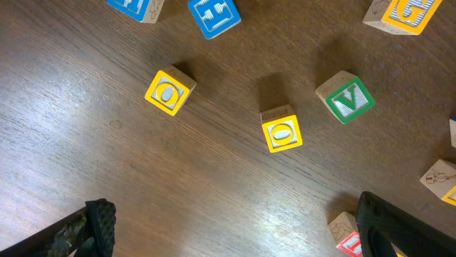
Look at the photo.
Projected onto the approach axis, the distance from the fingertips to the cube at (172, 86) comes to 119 mm.
The alignment correction needed for the cube at (172, 86) in the gripper's frame is 46 mm left and 18 mm up.
